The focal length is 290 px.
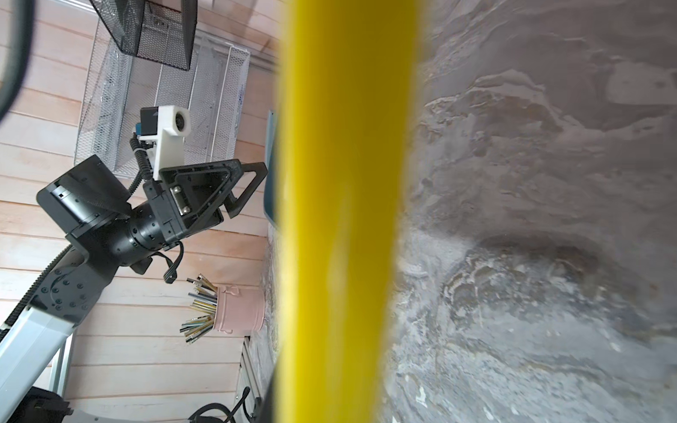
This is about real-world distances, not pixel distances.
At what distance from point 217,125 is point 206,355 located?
58.6 cm

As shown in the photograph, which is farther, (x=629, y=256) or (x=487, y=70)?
(x=487, y=70)

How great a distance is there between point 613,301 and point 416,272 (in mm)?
139

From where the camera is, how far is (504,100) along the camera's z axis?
22.9cm

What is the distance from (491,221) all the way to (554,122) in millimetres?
72

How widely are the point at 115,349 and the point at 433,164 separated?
0.835 metres

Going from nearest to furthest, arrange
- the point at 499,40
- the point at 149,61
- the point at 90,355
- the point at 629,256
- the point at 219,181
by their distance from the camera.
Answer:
1. the point at 629,256
2. the point at 499,40
3. the point at 219,181
4. the point at 149,61
5. the point at 90,355

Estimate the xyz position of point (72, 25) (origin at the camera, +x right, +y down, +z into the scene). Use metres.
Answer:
(-0.603, -0.392, 0.556)

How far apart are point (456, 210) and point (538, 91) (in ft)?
0.317

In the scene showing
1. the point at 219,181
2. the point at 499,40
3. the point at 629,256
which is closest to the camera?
the point at 629,256

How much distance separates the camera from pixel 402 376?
291mm

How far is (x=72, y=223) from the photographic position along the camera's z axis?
0.884ft

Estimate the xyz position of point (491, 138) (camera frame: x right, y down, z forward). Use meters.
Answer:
(0.117, -0.054, 0.235)

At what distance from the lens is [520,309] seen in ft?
0.677

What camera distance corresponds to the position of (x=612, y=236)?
0.558ft

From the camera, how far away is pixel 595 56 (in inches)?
7.19

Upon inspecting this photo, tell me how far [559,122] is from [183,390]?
0.942 metres

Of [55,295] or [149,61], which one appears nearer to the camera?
[55,295]

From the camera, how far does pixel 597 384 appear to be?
6.74 inches

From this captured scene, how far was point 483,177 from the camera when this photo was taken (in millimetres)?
239

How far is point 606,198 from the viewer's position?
0.174 m

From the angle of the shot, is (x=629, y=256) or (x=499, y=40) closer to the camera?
(x=629, y=256)

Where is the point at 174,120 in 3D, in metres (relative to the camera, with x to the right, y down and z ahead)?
(-0.181, -0.094, 0.290)
